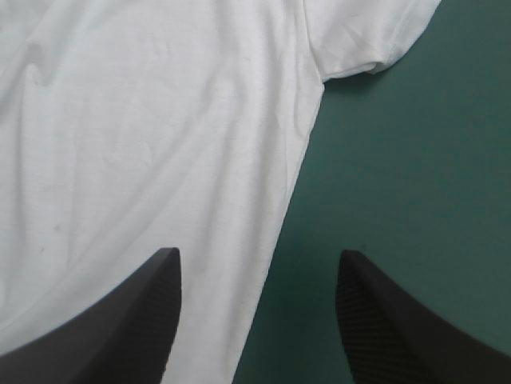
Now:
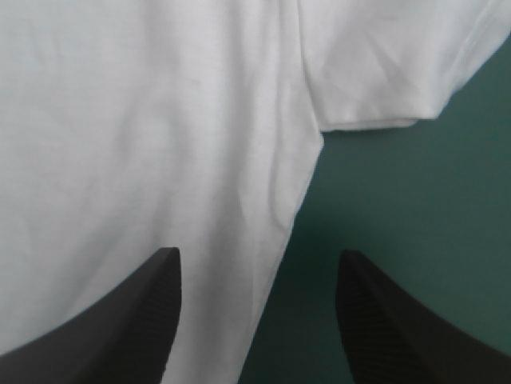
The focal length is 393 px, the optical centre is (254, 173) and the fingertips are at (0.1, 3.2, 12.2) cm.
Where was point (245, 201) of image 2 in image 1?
[280, 118]
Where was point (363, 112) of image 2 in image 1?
[345, 65]
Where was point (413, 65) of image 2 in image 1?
[369, 34]
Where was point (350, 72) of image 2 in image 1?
[336, 44]
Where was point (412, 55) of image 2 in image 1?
[367, 29]
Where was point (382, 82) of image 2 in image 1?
[353, 48]
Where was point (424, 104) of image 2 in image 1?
[377, 54]
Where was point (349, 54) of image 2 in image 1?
[335, 35]
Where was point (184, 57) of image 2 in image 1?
[241, 46]
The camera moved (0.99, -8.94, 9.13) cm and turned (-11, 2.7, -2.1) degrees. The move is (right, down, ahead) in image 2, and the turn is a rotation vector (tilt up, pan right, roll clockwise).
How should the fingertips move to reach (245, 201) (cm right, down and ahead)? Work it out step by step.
In image 1: (280, 118)
Lens distortion: small
Without the rotation = (280, 118) rotated by (11, -2.7, 2.1) degrees = (266, 39)
Parallax in y = 39 - 201 = -162 px
Pixels from centre = 39 - 173 = -134 px
Depth = (focal length * move down - pixels from centre * move ahead) / parallax = (393 * (-8.94) - (-134) * 9.13) / (-162) = (-3513.42 - (-1223.42)) / (-162) = -2290 / (-162) = 14.1 cm
Right of the camera = (x - centre x) * depth / focal length = (245 - 254) * 14.1 / 393 = -0.3 cm
Down from the camera = (y - centre y) * depth / focal length = (201 - 173) * 14.1 / 393 = 1.0 cm
Offset = (right, down, depth) - fingertips = (-0.3, 1.0, 14.1) - (0.1, 3.2, 12.2) = (-0.4, -2.2, 1.9) cm
Between the fingers? no
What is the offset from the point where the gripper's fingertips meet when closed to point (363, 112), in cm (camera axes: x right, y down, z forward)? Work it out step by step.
In image 1: (345, 65)
Lens distortion: small
Without the rotation = (345, 65) rotated by (11, -2.7, 2.1) degrees = (337, -17)
Parallax in y = -17 - 112 = -129 px
Pixels from centre = -17 - 173 = -190 px
Depth = (focal length * move down - pixels from centre * move ahead) / parallax = (393 * (-8.94) - (-190) * 9.13) / (-129) = (-3513.42 - (-1734.7)) / (-129) = -1778.72 / (-129) = 13.8 cm
Right of the camera = (x - centre x) * depth / focal length = (363 - 254) * 13.8 / 393 = 3.8 cm
Down from the camera = (y - centre y) * depth / focal length = (112 - 173) * 13.8 / 393 = -2.1 cm
Offset = (right, down, depth) - fingertips = (3.8, -2.1, 13.8) - (0.1, 3.2, 12.2) = (3.7, -5.3, 1.6) cm
Between the fingers? no
